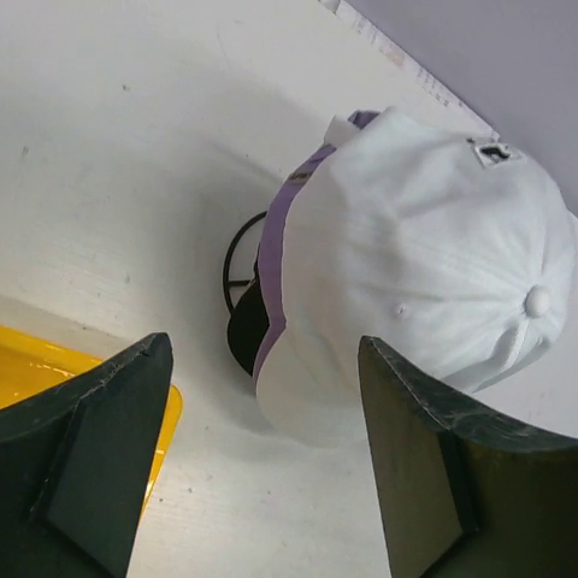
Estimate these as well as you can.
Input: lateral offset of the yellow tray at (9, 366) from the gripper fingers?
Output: left by 0.196 meters
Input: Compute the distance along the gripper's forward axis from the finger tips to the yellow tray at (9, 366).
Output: 0.095 meters
